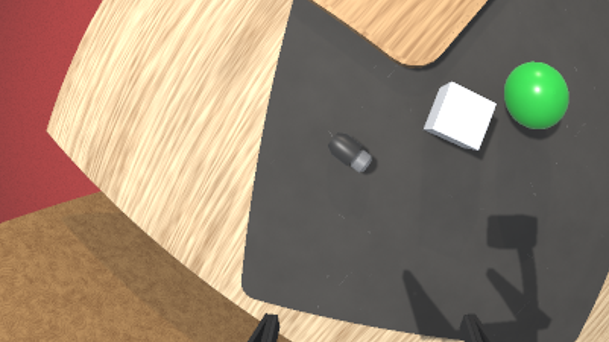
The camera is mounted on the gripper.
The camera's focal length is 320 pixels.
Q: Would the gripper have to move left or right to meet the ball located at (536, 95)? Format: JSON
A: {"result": "right"}
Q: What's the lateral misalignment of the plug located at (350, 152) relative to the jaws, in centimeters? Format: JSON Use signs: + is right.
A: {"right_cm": -1.0}
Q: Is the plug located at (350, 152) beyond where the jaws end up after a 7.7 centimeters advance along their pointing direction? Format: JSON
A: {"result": true}
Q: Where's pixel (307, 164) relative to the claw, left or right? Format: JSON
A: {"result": "left"}
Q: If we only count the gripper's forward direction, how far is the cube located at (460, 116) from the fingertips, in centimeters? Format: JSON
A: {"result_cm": 15.5}
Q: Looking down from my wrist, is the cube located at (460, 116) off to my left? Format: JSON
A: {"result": false}
